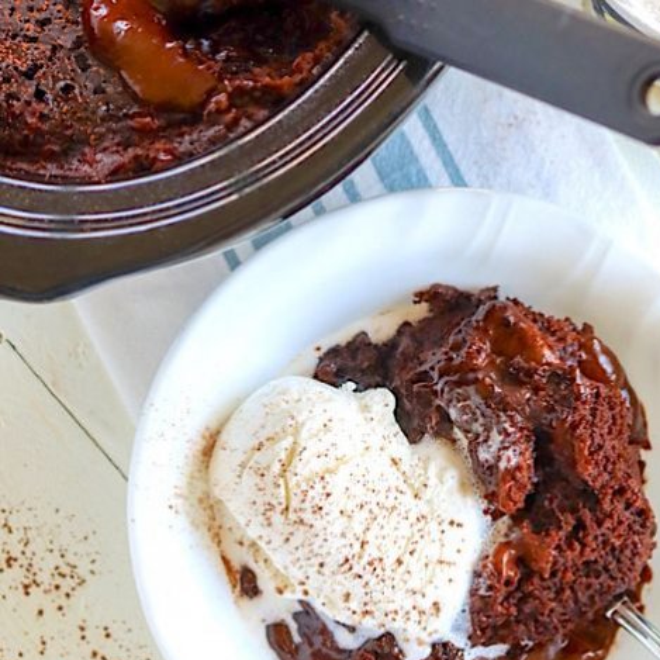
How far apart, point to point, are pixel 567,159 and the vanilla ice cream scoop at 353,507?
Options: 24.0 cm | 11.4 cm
11.4 cm
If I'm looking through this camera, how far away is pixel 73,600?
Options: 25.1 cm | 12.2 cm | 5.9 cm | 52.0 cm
52.0 cm
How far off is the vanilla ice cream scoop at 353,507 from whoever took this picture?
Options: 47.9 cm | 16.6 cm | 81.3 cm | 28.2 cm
47.9 cm
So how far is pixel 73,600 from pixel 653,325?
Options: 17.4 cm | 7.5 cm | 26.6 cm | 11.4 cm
17.4 cm
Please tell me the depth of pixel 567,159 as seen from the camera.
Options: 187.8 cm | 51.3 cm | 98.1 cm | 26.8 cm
51.3 cm
